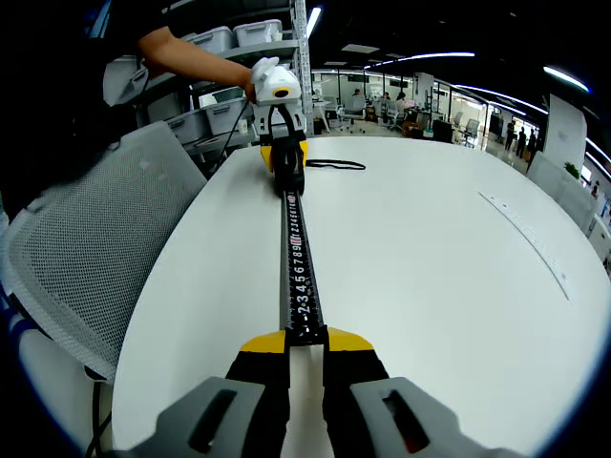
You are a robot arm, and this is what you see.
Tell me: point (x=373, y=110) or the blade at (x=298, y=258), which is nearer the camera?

blade at (x=298, y=258)

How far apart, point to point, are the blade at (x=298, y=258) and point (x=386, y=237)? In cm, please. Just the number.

10.7

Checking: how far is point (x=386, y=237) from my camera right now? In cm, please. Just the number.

22.1

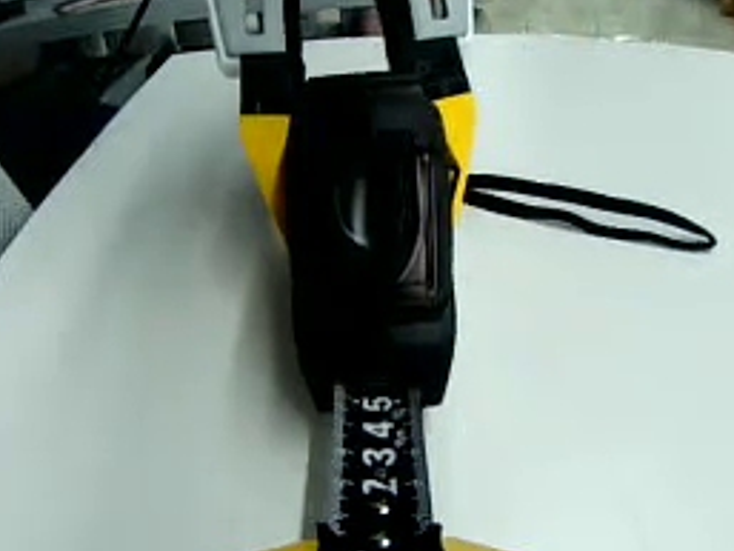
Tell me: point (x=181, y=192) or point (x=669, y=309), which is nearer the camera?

point (x=669, y=309)

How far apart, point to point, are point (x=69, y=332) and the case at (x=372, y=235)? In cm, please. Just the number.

14.2

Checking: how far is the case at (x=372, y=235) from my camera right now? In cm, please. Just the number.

15.3

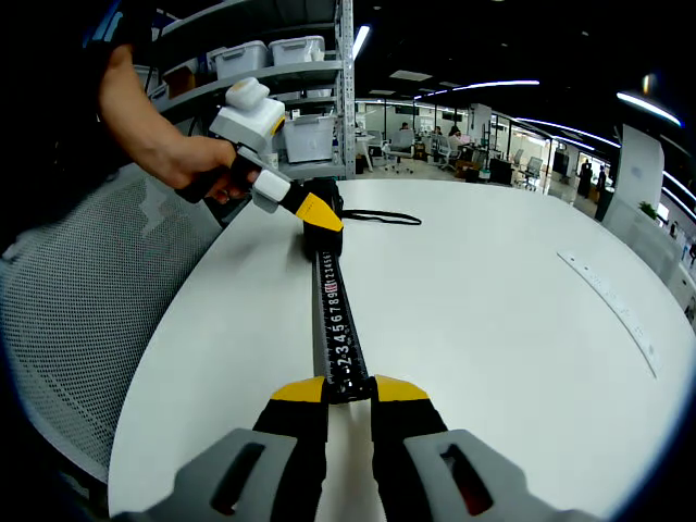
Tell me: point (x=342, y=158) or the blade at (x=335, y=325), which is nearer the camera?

blade at (x=335, y=325)

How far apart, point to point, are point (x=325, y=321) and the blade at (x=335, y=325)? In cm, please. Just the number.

0.9

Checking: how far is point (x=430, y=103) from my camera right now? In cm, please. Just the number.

473.0

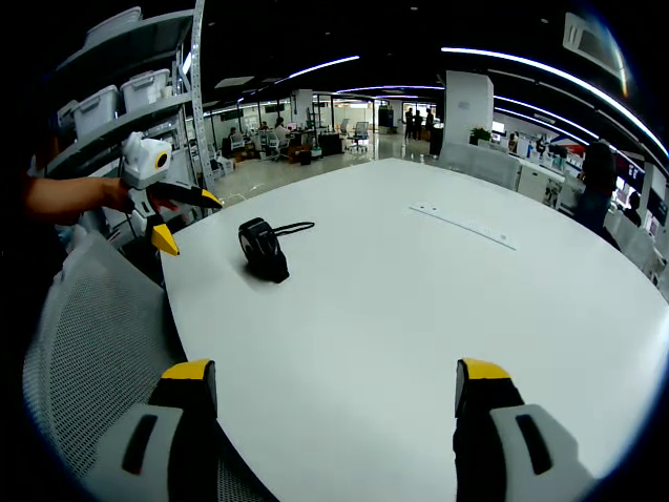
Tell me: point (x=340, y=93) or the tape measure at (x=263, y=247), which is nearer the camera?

tape measure at (x=263, y=247)

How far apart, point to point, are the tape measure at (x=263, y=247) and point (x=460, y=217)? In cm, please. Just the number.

47.1

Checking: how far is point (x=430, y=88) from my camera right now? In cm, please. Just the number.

439.4

